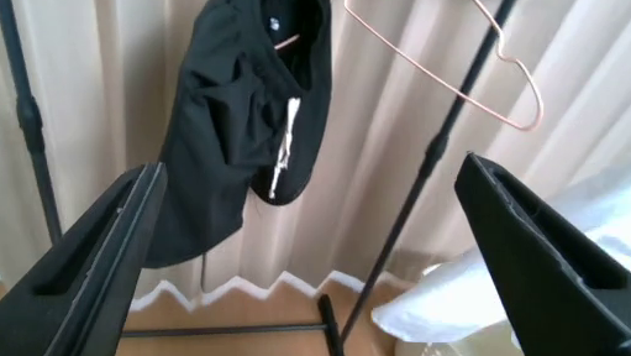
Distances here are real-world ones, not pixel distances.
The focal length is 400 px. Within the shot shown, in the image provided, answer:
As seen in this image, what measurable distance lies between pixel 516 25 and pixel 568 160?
0.59 meters

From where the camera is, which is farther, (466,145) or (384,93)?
(466,145)

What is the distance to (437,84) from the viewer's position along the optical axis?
3.464 feet

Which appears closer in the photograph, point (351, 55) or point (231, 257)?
point (351, 55)

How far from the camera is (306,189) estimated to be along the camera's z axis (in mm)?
1252

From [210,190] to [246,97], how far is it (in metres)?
0.15

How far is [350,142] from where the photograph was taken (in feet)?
3.63

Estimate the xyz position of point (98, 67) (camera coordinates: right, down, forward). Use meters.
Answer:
(-0.455, -0.232, 0.810)

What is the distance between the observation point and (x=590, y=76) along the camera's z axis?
1.13 meters

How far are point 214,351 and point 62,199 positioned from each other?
652mm

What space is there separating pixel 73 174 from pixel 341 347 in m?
0.96

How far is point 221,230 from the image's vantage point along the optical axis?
737 mm

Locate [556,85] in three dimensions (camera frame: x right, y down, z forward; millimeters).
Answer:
(632, -243, 1126)

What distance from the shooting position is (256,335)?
1.32 m

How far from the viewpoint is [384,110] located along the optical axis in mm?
1048

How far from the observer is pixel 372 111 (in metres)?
1.03

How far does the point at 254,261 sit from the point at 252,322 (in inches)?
8.21

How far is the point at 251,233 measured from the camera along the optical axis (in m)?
1.30

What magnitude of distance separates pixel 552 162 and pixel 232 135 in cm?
117.7

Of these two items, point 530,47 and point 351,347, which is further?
point 351,347

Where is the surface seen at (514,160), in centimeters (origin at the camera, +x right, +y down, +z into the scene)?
(60.8, -5.4, 130.1)
